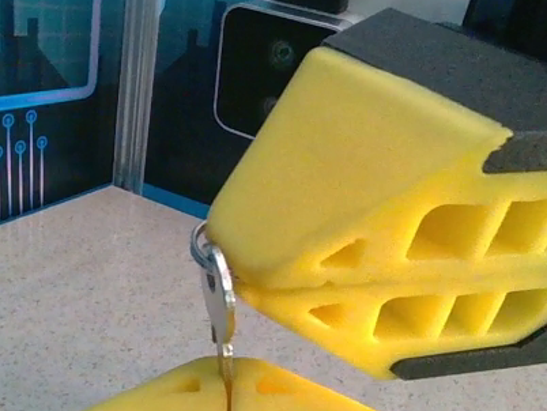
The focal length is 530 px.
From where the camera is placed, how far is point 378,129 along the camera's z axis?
0.072 m

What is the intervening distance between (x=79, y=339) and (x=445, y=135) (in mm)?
474

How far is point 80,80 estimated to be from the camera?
0.733 meters

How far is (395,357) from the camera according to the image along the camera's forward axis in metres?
0.090

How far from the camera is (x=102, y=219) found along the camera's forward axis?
0.709 meters

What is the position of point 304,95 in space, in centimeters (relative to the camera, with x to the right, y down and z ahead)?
(0.4, -1.6, 8.0)

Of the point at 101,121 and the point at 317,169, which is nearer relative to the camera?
the point at 317,169

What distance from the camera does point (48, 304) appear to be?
51.4cm

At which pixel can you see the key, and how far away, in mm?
(218, 304), 74 mm

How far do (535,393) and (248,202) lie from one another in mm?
555

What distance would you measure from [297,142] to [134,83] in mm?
783

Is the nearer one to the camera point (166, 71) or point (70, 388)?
point (70, 388)

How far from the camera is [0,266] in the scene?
0.558 meters

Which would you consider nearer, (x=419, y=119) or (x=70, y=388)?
(x=419, y=119)

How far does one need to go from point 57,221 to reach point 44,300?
0.185 metres

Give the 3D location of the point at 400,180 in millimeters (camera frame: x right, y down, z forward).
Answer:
(16, -3, 68)

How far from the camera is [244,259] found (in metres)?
0.073

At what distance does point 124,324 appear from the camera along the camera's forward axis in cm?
50.9
